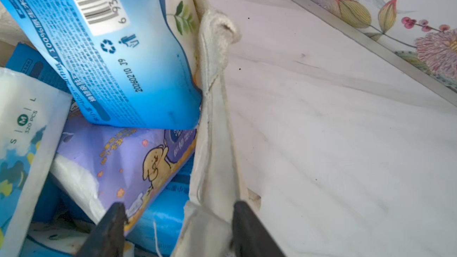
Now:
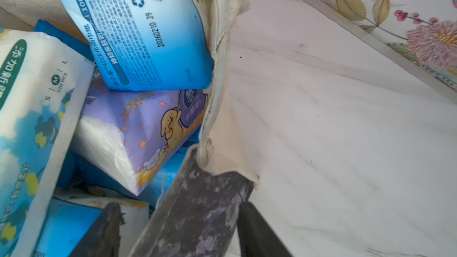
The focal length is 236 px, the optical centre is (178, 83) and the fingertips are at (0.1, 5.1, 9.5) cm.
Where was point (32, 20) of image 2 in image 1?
[13, 42]
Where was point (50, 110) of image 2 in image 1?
[17, 153]
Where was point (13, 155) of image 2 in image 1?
out of view
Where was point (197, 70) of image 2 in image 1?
[182, 113]
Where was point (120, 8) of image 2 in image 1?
[89, 53]
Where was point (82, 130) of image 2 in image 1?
[57, 171]
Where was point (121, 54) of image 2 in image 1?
[97, 96]
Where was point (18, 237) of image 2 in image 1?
out of view
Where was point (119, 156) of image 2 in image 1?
[94, 207]
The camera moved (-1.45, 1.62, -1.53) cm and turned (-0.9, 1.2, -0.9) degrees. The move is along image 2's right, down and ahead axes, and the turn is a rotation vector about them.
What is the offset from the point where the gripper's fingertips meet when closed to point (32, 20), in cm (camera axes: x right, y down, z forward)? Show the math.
Match in image 1: (13, 42)
Lens distortion: small
With the camera's turn undone = (13, 42) rotated by (0.9, -1.2, 0.9) degrees = (6, 35)
Shift in x = 6 − 32 = -26 px
Pixels from centre = 6 − 178 = -172 px
Depth = (focal length × move right − pixels from centre × move ahead) / shift = (236 × (-1.45) − (-172) × (-1.53)) / (-26) = (-342.2 − 263.16) / (-26) = -605.36 / (-26) = 23.3 cm
Right of the camera ≈ -14.4 cm
Down from the camera ≈ -5.7 cm
From the fingertips = (right, down, depth) − fingertips = (-14.4, -5.7, 23.3) − (0.1, 5.1, 9.5) = (-14.5, -10.8, 13.8) cm
Is that point where the fingertips would close? no
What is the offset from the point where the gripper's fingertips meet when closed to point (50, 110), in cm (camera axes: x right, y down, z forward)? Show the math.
Match in image 1: (17, 153)
Lens distortion: small
With the camera's turn undone = (17, 153) rotated by (0.9, -1.2, 0.9) degrees = (9, 147)
Shift in x = 9 − 50 = -41 px
Pixels from centre = 9 − 178 = -169 px
Depth = (focal length × move right − pixels from centre × move ahead) / shift = (236 × (-1.45) − (-169) × (-1.53)) / (-41) = (-342.2 − 258.57) / (-41) = -600.77 / (-41) = 14.7 cm
Right of the camera = (x − centre x) × depth / focal length = (50 − 178) × 14.7 / 236 = -8.0 cm
Down from the camera = (y − centre y) × depth / focal length = (110 − 83) × 14.7 / 236 = 1.7 cm
From the fingertips = (right, down, depth) − fingertips = (-8.0, 1.7, 14.7) − (0.1, 5.1, 9.5) = (-8.1, -3.4, 5.2) cm
Is that point where the fingertips would close? no
